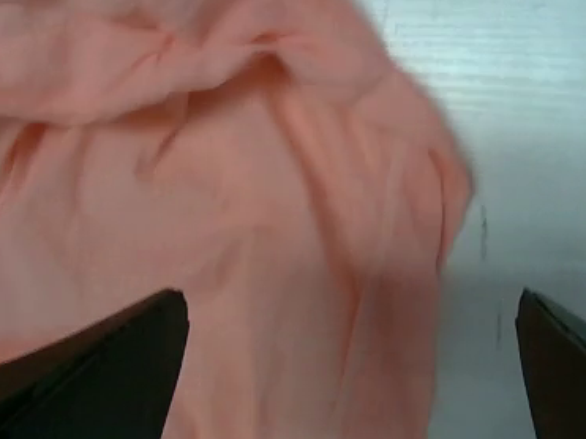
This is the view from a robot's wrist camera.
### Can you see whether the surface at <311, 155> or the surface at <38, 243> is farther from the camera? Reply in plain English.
It would be the surface at <38, 243>.

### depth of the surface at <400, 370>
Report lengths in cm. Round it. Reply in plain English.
23 centimeters or so.

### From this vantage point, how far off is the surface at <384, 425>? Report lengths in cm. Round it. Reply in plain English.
That's 23 centimeters.

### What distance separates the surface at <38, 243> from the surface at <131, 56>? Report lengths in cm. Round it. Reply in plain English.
It's about 9 centimeters.

